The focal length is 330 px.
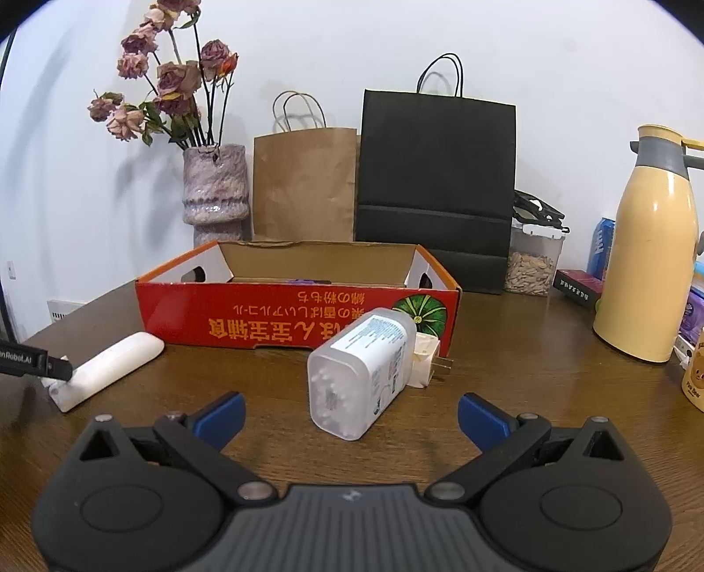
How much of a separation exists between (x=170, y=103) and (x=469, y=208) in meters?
0.52

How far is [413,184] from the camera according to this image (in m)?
0.48

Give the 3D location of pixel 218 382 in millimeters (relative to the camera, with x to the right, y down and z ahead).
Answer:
(-116, 55, 263)

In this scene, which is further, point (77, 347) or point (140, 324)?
point (140, 324)

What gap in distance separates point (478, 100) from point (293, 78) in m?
0.37

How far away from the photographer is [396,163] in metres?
0.48

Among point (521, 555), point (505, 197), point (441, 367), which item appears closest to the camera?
point (521, 555)

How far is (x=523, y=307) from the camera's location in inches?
18.26

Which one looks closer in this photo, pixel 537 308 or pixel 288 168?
pixel 537 308

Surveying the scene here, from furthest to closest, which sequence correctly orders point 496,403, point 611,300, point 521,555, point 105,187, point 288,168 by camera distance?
point 105,187 > point 288,168 > point 611,300 > point 496,403 > point 521,555

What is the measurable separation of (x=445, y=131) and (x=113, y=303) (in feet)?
1.97

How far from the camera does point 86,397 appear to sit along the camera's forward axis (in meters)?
0.21

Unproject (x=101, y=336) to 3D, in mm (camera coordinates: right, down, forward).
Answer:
(-318, 23, 324)

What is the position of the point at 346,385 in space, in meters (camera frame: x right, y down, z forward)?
(-0.004, 0.040, 0.192)

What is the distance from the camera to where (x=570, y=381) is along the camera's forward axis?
0.27 m

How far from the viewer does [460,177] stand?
0.47m

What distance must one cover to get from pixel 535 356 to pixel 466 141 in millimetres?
344

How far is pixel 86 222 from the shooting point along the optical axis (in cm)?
71.5

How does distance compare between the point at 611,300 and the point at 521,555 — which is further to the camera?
the point at 611,300

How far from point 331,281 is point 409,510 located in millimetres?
481

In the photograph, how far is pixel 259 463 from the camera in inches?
7.32

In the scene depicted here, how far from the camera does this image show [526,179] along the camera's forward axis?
54.3cm

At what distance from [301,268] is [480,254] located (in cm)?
29.1
